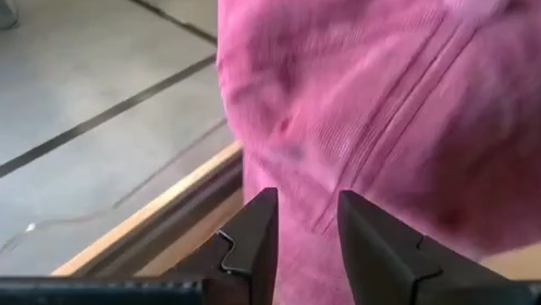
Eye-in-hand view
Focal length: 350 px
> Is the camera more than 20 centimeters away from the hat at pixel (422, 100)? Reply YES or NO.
NO
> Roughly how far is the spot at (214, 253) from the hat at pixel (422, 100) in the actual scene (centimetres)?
7.5 centimeters
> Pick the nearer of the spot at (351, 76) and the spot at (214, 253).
the spot at (214, 253)
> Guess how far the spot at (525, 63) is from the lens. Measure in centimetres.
9.6 centimeters
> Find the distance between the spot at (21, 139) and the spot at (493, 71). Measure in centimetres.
181.3 centimeters
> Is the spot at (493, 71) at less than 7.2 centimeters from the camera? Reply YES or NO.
NO
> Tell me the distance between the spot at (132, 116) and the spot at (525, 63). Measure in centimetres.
169.5 centimeters
